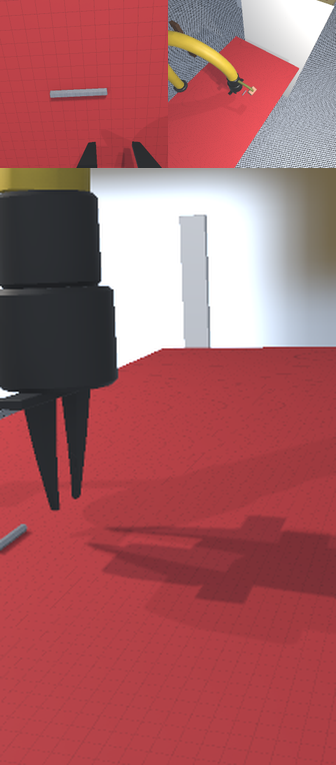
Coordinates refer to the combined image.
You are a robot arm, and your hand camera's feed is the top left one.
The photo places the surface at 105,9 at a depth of 5.4 inches.
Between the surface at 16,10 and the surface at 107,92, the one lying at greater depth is the surface at 107,92.
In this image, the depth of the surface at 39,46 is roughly 5.9 inches.
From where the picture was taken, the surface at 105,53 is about 5.9 inches away.
